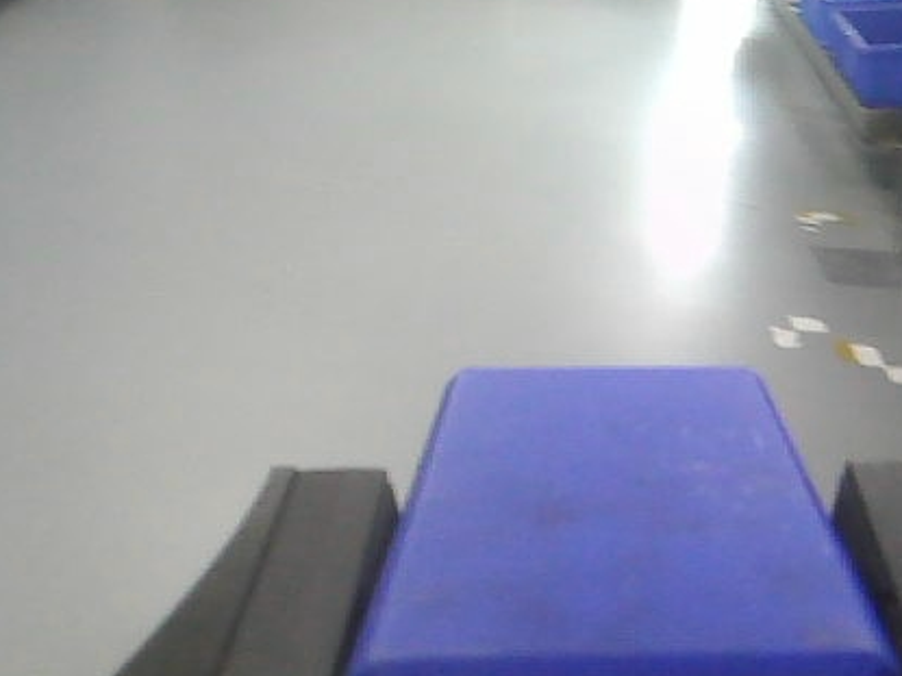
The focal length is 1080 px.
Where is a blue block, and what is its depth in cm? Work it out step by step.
Position in the image: (624, 611)
Edge pixels: (381, 585), (861, 585)
Span in the image = 861 - 381 = 480 px
Real span ~ 3.9 cm
Distance = focal length * real span / span in the image = 1080 * 3.9 / 480 = 8.8 cm
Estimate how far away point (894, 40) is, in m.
2.99
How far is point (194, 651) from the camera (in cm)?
8.2
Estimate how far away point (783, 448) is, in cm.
10.6
